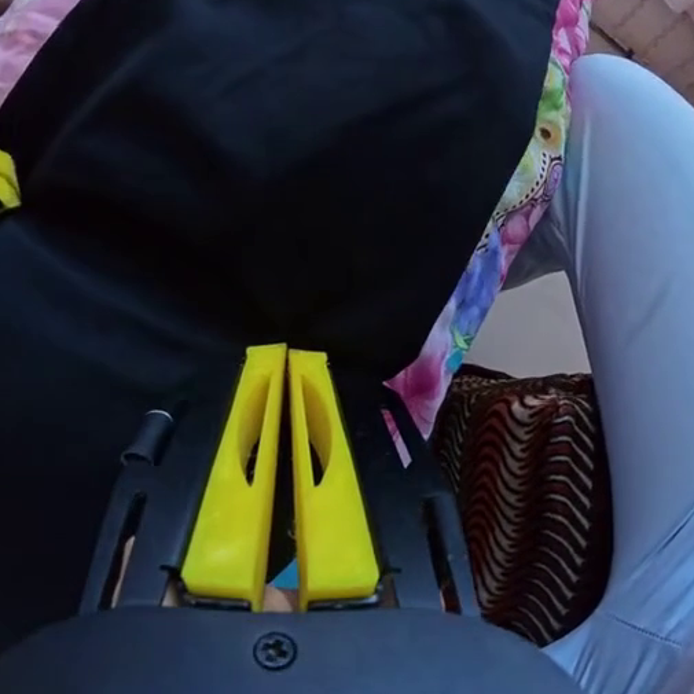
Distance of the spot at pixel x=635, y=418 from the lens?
215 mm.
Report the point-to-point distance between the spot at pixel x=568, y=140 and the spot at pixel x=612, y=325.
153 mm.
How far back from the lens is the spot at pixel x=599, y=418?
254 mm.
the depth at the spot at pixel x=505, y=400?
337 mm.
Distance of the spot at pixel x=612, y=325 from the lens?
242 mm.
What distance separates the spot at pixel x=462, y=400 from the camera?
419 mm.
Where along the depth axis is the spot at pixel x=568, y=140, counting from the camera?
266 mm.
